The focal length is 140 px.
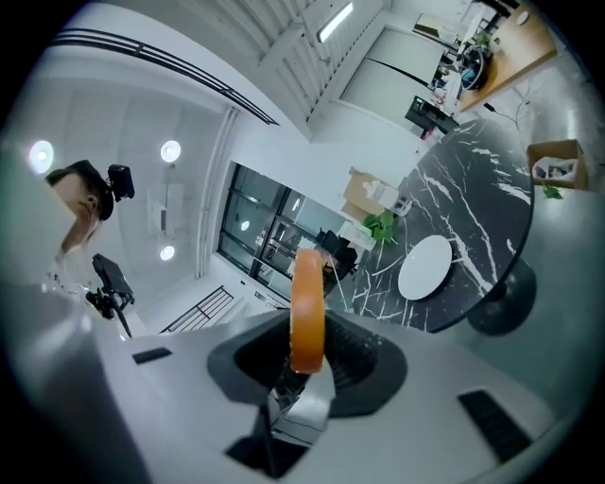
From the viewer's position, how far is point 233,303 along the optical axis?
476.8cm

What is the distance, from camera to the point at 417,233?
363 mm

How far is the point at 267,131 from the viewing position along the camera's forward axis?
10.329ft

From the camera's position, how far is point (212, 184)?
12.481ft

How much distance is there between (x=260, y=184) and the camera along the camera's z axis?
3.940m

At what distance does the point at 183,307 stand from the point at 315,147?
21.185 feet

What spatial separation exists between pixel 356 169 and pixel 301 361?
11.363 ft

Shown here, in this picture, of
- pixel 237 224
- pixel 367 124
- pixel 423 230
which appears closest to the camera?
pixel 423 230

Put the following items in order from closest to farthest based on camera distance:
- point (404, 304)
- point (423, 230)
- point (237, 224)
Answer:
point (404, 304)
point (423, 230)
point (237, 224)

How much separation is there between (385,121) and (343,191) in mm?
1903

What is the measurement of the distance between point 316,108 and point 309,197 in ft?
7.253

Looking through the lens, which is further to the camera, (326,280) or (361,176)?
(326,280)

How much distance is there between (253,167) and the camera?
139.90 inches

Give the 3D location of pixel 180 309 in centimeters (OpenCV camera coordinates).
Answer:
(-440.6, 237.9, 373.8)

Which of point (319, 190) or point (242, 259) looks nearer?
point (319, 190)

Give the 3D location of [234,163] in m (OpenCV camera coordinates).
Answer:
(-2.226, -2.435, 3.853)

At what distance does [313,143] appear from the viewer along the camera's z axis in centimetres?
296.8

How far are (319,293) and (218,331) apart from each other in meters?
0.065

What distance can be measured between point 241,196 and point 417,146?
493.2cm

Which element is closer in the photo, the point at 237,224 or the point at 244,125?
the point at 244,125

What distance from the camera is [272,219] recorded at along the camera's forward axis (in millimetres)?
4073

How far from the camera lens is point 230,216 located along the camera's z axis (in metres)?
4.621

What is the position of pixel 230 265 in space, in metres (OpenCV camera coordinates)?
(-2.855, 0.890, 4.942)
